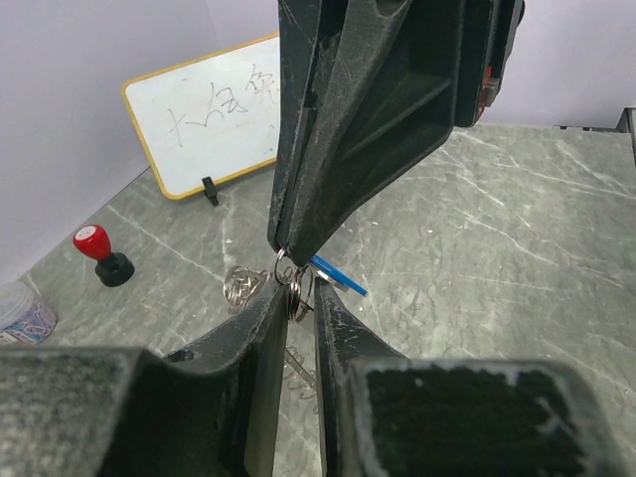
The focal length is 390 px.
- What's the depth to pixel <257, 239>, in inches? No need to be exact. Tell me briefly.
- The camera is 20 inches from pixel <257, 239>.
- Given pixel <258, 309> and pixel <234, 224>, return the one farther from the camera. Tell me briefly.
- Pixel <234, 224>, it's more distant.
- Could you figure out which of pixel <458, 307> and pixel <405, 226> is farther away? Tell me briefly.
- Pixel <405, 226> sits farther back.
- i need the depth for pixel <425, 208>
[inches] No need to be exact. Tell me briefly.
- Maybe 19 inches.
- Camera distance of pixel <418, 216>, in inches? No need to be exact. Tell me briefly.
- 19 inches.
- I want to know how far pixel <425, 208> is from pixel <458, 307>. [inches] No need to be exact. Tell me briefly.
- Estimated: 6 inches.
